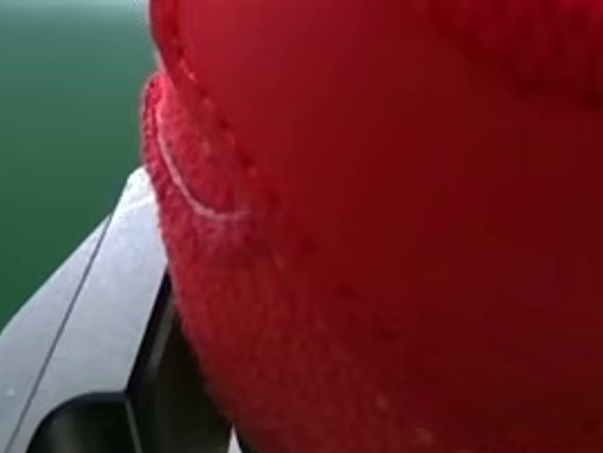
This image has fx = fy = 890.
How far off is point (161, 331) from whoever took this picture? Roughly is fine. -> 7 centimetres.
Find the distance between point (65, 351) and point (575, 436). Roughly is fine. -> 4 centimetres.
How far does point (79, 333) sit from point (304, 396)? Roughly is fine. -> 2 centimetres.
Find the depth of point (199, 103). Roughly is fine. -> 6 centimetres.
How far away does point (575, 436) sit from the point where this was shot? Roughly is fine. -> 6 centimetres.
Tell me the distance from the camera to point (85, 344). Roughly is fine. -> 7 centimetres.
From the camera, how far is point (79, 333)? Roughly is fine. -> 7 centimetres.
Distance of point (199, 103) relative to point (161, 331)? Roughly is fine. -> 2 centimetres.
